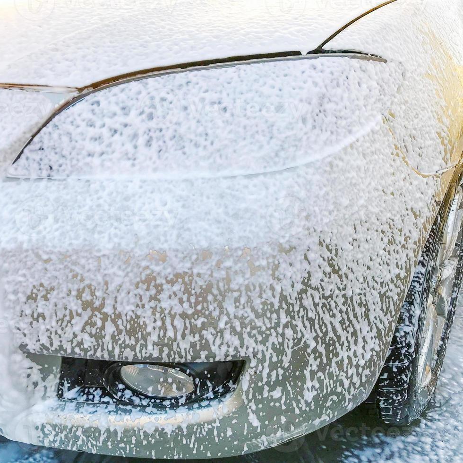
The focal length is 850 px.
Please tell me the depth of point [137, 171] as seen from the camera.
Answer: 122 cm
Please tell me the depth of the headlight lens at [217, 120] as seen from the camera.
Answer: 124 cm
Please tell me the depth of the fog light as seen from the camera.
Answer: 127 cm
Please tell me the depth of point [145, 136] as seen from the camera.
Answer: 124 cm
